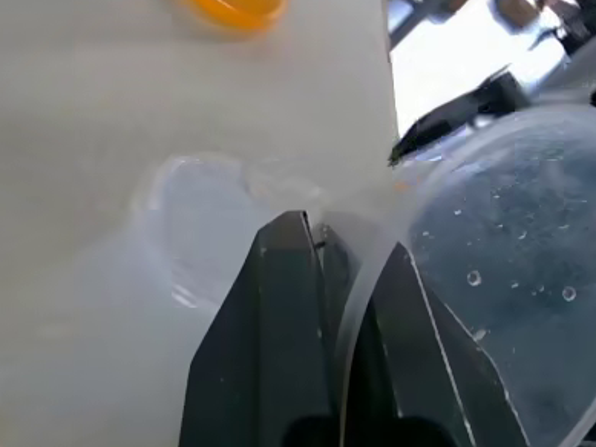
Question: Estimate the extra distance from the camera to the spot at pixel (x=590, y=355) compared with the spot at pixel (x=308, y=291). [millimetres]
Answer: 59

Question: Estimate the extra distance from the camera to the spot at pixel (x=559, y=164) compared with the spot at pixel (x=213, y=371). [millimetres]
Answer: 52

Question: Estimate the extra distance from the camera to the spot at pixel (x=567, y=317) compared with the spot at pixel (x=506, y=420). [millimetres]
Answer: 66

Question: Need depth of the spot at pixel (x=371, y=336) from the camera. [millimetres]
Answer: 66

Question: What distance separates the spot at pixel (x=371, y=336) from the spot at pixel (x=590, y=355) in millimetres?
Answer: 80

Question: Let me check the distance from the spot at pixel (x=213, y=371) to the spot at pixel (x=506, y=420). [millimetres]
Answer: 30

Question: The spot at pixel (x=559, y=164) and the spot at pixel (x=308, y=291): distance in millimetres?
Answer: 70

